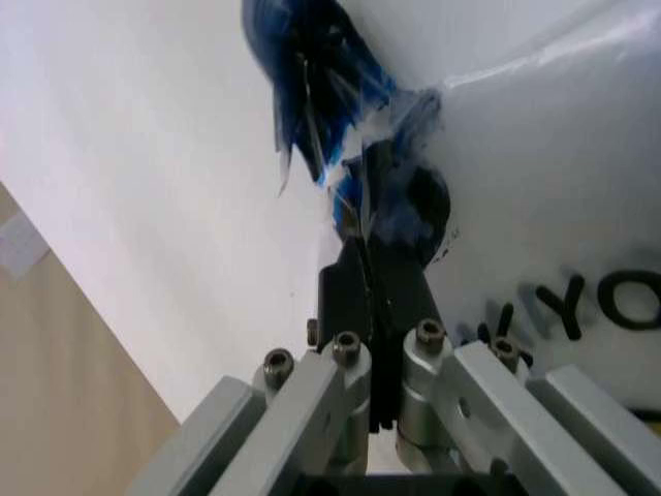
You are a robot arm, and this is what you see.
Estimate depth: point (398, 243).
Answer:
12.8 cm
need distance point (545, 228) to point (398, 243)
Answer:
5.4 cm
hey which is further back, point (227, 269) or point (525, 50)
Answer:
Point (227, 269)
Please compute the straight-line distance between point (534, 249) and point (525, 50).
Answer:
5.5 cm
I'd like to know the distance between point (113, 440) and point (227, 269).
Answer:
179.0 cm
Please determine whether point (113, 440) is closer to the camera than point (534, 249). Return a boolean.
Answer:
False
